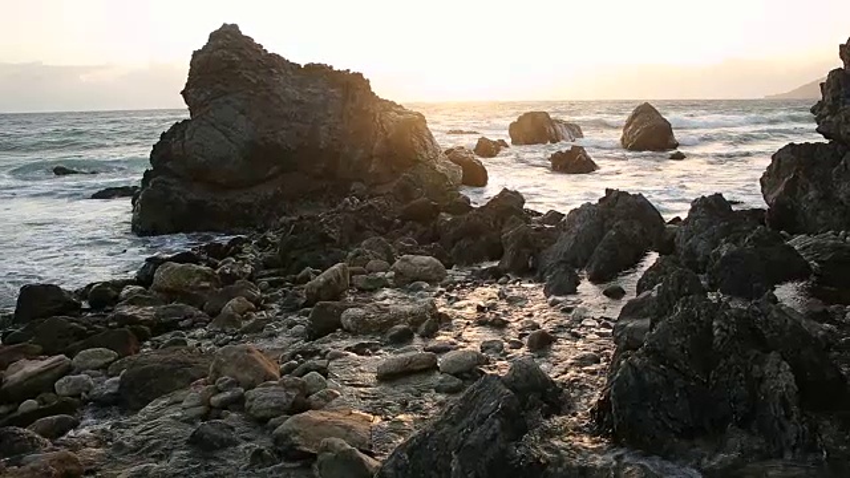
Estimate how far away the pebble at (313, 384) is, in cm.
714.5
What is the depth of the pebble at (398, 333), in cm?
867.2
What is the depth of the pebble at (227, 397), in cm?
678.1
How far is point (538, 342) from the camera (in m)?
7.914
